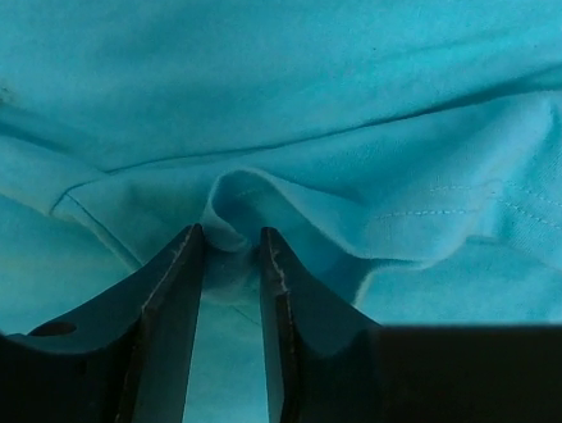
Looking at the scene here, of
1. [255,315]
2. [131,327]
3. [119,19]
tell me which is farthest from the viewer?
[255,315]

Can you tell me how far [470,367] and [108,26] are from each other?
0.457ft

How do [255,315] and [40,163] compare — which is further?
[255,315]

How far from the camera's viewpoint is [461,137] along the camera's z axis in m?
0.15

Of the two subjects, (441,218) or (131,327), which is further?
(441,218)

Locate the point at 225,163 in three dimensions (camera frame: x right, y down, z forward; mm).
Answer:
(-17, -15, 154)

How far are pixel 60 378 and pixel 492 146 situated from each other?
0.13 metres

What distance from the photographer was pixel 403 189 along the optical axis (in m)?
0.15

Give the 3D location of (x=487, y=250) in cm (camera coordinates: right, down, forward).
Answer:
(6.9, 1.3, 17.2)

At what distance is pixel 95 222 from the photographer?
5.84 inches

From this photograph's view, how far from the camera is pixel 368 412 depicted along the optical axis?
0.04 metres

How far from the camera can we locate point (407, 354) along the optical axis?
35mm

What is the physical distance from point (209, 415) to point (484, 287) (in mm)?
106

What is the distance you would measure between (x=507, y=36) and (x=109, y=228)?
0.13 meters

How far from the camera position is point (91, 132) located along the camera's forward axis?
149 mm

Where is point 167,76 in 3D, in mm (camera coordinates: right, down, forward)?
(-34, -40, 146)

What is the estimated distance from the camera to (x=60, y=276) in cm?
16.1

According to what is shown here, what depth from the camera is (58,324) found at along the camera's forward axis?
0.08 metres

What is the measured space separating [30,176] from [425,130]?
4.73 inches

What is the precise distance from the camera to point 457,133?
0.15 metres

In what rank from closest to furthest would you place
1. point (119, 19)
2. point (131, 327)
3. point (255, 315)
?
point (131, 327), point (119, 19), point (255, 315)

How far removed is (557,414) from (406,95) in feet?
0.44

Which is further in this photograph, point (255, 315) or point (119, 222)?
point (255, 315)
